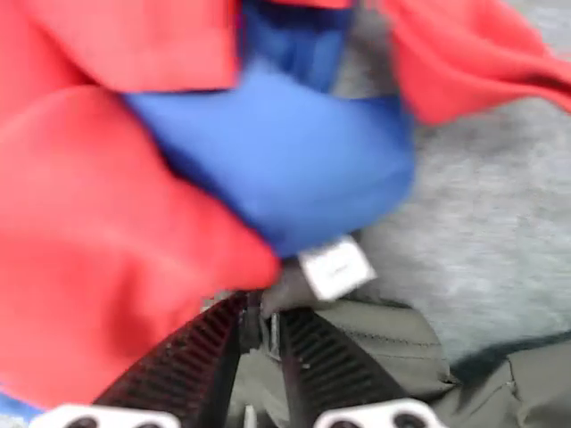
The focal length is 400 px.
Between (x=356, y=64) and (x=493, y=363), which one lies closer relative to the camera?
(x=356, y=64)

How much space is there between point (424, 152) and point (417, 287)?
0.060 meters

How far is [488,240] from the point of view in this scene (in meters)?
0.156

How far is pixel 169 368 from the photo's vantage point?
89 millimetres

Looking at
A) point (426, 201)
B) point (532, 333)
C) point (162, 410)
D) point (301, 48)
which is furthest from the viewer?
point (532, 333)

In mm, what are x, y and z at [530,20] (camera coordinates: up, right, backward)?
(55, 73, -117)

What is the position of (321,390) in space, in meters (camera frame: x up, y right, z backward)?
(-0.037, 0.009, -0.083)

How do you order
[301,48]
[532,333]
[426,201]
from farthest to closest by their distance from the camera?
1. [532,333]
2. [426,201]
3. [301,48]

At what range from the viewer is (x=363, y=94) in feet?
0.426

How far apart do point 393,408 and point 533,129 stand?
10.6 centimetres

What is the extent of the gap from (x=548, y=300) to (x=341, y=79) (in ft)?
0.427

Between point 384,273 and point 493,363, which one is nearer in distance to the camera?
point 384,273

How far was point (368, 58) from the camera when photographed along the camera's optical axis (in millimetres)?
124

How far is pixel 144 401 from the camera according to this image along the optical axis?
3.11 inches

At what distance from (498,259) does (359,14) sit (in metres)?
0.107

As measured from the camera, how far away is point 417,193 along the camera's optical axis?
0.146 meters

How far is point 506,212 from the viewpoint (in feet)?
0.490

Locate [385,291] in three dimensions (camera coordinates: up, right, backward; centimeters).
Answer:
(-3.4, 4.5, -16.9)

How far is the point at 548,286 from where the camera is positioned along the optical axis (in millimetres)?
167

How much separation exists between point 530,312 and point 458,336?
31mm

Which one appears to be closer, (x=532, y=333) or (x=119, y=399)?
(x=119, y=399)

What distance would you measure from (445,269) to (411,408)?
100mm

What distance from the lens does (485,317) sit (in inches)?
6.94
